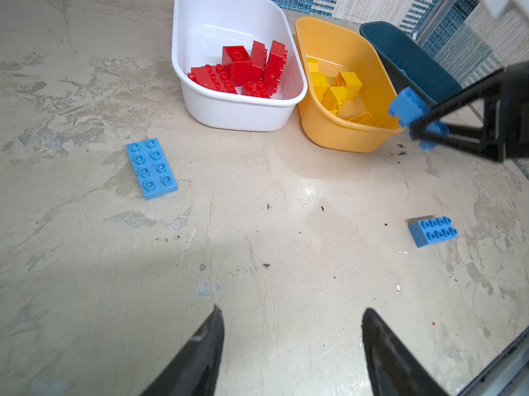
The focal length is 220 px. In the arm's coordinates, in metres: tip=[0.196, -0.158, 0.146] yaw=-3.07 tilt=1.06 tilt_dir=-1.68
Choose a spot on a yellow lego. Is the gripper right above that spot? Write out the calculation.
Yellow lego: pixel (345, 80)
Where the gripper would land: (243, 330)
Offset right in the picture ~ 0.135 m
Offset up in the picture ~ 0.360 m
Picture right, in the arm's axes = (cos(yaw), sin(yaw)) = (cos(-3.07), sin(-3.07)) = (-0.997, -0.072)
Picture up, in the arm's axes = (-sin(yaw), cos(yaw)) = (0.072, -0.997)
Move = offset right * picture right + offset up * picture up = 0.135 * (-0.997, -0.072) + 0.360 * (0.072, -0.997) = (-0.109, -0.369) m
Goal = tip + move = (0.196, -0.158) + (-0.109, -0.369) = (0.087, -0.527) m
Distance to move = sqrt((-0.109)**2 + (-0.369)**2) = 0.385 m
Lined up (within 0.02 m)? 0.385 >= 0.02, so no
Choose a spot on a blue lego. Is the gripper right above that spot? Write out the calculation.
Blue lego: pixel (147, 158)
Where the gripper would land: (243, 330)
Offset right in the picture ~ -0.121 m
Offset up in the picture ~ 0.148 m
Picture right, in the arm's axes = (cos(yaw), sin(yaw)) = (cos(-3.07), sin(-3.07)) = (-0.997, -0.072)
Picture up, in the arm's axes = (-sin(yaw), cos(yaw)) = (0.072, -0.997)
Move = offset right * picture right + offset up * picture up = -0.121 * (-0.997, -0.072) + 0.148 * (0.072, -0.997) = (0.131, -0.139) m
Goal = tip + move = (0.196, -0.158) + (0.131, -0.139) = (0.327, -0.297) m
Distance to move = sqrt(0.131**2 + (-0.139)**2) = 0.191 m
Lined up (within 0.02 m)? 0.191 >= 0.02, so no
